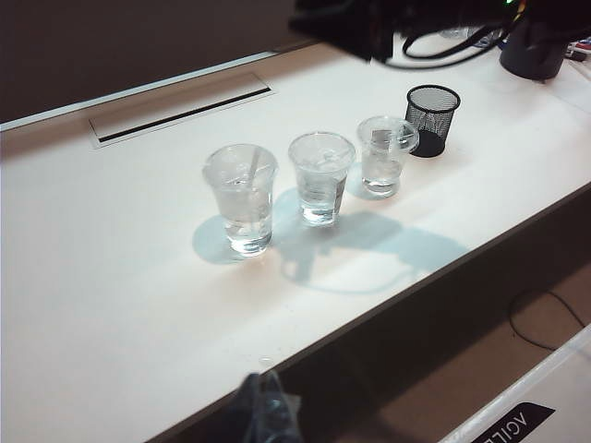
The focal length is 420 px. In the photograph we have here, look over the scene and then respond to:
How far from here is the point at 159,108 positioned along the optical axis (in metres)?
0.891

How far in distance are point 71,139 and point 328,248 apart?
1.823 ft

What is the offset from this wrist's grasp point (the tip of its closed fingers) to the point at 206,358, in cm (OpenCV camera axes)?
(-11.0, 13.0, 42.2)

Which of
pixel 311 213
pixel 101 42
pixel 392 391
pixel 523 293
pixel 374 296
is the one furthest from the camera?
pixel 523 293

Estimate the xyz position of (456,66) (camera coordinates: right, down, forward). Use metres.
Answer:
(0.371, -0.378, 1.021)

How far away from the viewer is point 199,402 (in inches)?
18.95

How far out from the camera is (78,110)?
34.74 inches

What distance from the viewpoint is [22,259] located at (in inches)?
24.30

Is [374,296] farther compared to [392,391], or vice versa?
[392,391]

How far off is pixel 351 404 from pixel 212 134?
3.166 ft

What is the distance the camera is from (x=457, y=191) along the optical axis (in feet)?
2.368

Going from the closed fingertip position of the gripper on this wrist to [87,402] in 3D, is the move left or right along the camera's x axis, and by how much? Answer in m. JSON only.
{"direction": "left", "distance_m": 0.237}

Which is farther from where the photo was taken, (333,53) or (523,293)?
(523,293)

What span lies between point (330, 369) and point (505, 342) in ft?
2.077

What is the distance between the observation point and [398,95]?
0.932 metres

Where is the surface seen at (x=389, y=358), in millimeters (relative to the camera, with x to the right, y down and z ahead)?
(295, 468, 1443)

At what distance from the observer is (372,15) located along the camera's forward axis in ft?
1.239

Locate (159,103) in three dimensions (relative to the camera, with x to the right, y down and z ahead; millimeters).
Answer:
(-309, -255, 902)

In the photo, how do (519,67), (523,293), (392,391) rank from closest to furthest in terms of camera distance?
(519,67), (392,391), (523,293)

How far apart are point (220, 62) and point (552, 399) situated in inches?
35.43

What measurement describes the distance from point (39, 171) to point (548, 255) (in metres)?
1.818

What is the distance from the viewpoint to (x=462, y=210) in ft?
2.265

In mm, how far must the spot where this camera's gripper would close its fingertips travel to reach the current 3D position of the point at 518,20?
411

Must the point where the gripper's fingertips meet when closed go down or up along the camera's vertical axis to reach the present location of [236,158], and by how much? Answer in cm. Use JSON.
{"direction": "up", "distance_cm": 12.2}

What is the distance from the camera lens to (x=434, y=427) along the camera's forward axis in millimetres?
1292

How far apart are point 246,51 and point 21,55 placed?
456 millimetres

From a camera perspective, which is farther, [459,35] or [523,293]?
[523,293]
